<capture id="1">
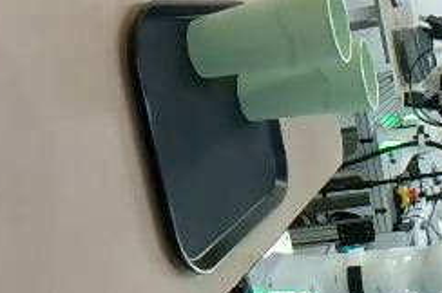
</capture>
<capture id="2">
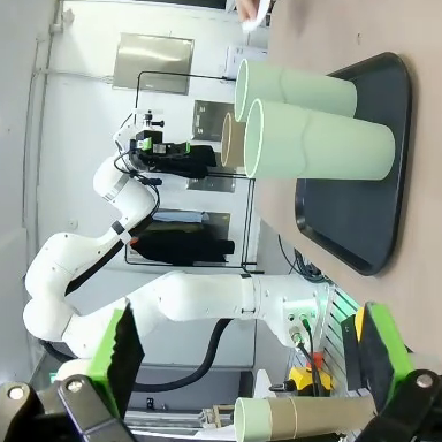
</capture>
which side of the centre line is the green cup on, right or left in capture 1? Right.
